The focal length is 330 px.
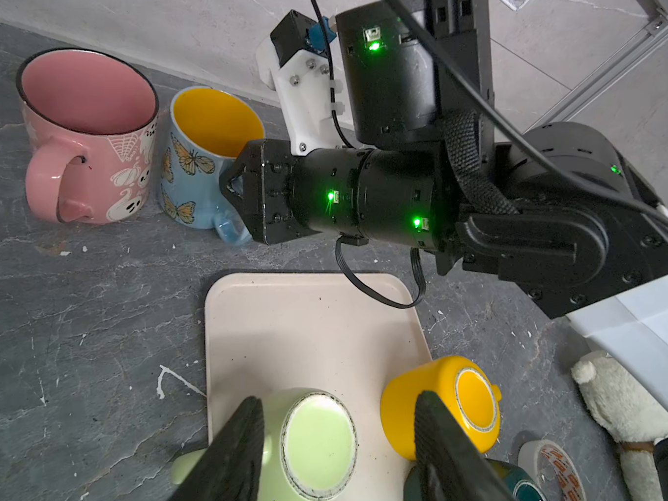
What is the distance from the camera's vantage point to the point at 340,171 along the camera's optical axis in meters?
0.20

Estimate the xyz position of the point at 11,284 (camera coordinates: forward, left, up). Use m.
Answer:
(0.270, 0.255, -0.025)

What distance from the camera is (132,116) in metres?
0.29

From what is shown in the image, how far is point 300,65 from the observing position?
8.54 inches

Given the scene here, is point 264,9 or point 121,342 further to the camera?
point 264,9

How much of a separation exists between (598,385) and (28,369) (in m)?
0.71

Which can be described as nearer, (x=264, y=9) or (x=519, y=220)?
(x=519, y=220)

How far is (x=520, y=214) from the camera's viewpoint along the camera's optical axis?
13.6 cm

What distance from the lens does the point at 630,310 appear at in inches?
5.89

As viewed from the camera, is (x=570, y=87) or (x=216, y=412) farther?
(x=570, y=87)

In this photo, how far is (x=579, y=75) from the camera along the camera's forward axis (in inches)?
26.60

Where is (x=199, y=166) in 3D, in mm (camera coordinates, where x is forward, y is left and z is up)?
(277, 113, 67)

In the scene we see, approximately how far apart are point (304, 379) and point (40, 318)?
228 mm

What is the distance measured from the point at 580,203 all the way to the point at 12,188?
1.391 ft

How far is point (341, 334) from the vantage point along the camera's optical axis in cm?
39.3

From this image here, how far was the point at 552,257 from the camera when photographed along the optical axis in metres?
0.14

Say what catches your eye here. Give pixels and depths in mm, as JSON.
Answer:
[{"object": "bottom-up green mug", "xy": [309, 453], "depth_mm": 218}]

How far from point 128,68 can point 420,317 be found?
0.42m
